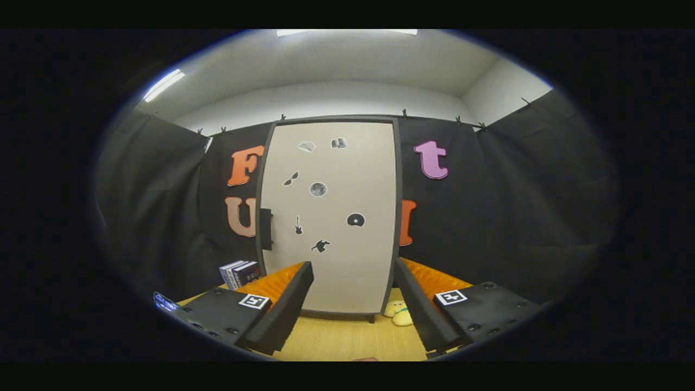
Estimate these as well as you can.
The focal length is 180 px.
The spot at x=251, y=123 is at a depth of 61.5 inches.
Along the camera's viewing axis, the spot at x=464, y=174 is 34.6 inches out.
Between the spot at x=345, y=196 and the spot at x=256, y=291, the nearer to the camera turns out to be the spot at x=256, y=291.
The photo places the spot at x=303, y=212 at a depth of 18.0 inches.
